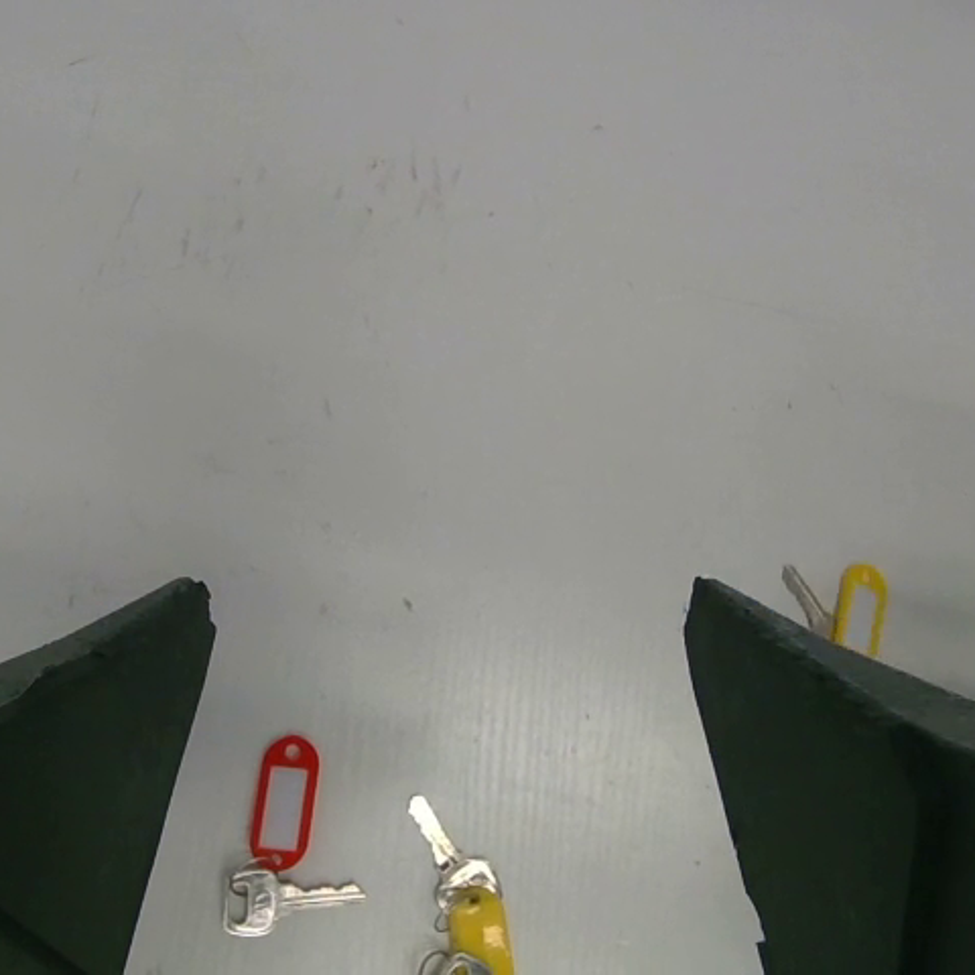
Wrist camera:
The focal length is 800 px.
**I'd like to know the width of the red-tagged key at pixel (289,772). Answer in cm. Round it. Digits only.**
2

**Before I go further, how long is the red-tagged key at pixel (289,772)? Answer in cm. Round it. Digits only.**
5

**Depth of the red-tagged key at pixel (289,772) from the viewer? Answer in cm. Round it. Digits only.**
31

